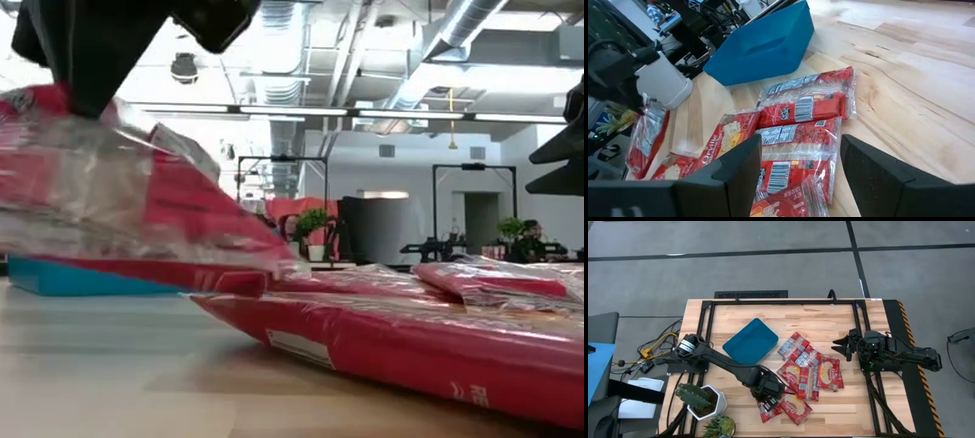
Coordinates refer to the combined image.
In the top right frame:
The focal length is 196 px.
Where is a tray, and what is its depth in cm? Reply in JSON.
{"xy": [763, 45], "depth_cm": 56.7}
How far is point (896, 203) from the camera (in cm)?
6.1
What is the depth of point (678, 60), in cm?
102.5
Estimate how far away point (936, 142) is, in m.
0.185
